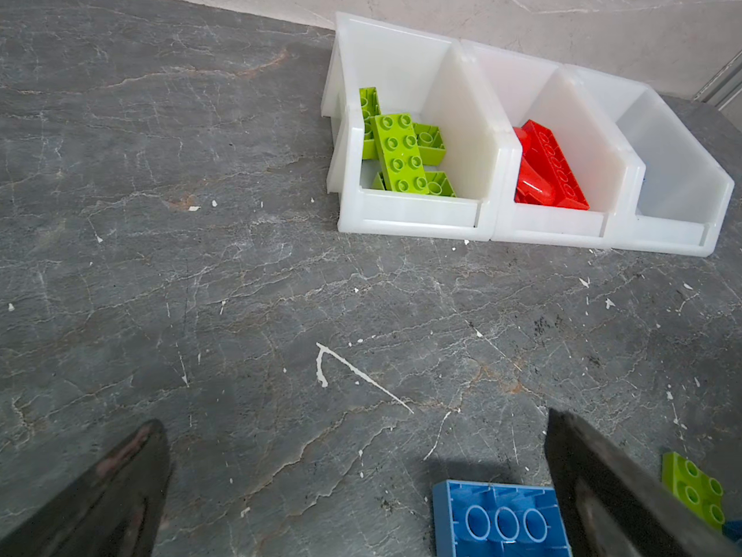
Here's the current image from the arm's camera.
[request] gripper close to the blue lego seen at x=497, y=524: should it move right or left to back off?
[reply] left
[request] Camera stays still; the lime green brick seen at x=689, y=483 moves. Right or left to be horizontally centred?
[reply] left
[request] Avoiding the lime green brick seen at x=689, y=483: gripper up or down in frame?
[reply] up
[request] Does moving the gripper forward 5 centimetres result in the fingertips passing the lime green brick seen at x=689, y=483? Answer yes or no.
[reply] no
